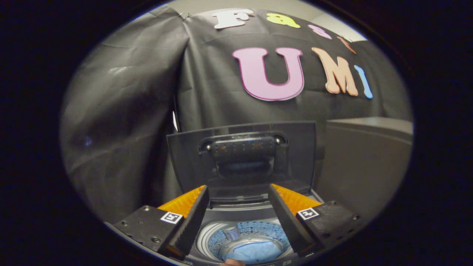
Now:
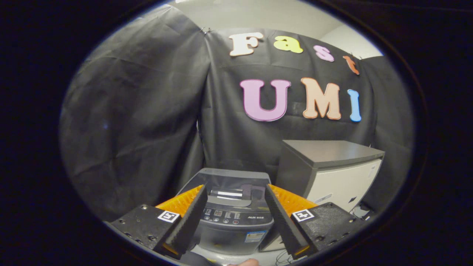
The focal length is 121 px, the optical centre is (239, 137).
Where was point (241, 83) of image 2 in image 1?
[235, 53]
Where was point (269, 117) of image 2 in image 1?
[283, 94]
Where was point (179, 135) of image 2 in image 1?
[141, 138]
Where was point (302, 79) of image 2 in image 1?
[313, 49]
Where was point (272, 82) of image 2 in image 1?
[278, 50]
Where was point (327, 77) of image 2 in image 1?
[333, 51]
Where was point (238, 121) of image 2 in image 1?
[237, 105]
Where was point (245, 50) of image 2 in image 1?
[234, 23]
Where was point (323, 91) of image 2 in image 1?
[336, 64]
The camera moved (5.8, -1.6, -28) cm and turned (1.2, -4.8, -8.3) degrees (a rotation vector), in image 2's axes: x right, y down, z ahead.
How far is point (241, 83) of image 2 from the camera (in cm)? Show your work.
In image 1: (235, 53)
Lens distortion: too large to triangulate
Depth by eye ~ 68.5 cm
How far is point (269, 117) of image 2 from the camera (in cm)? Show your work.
In image 1: (283, 94)
Lens distortion: too large to triangulate
Depth by eye ~ 69.9 cm
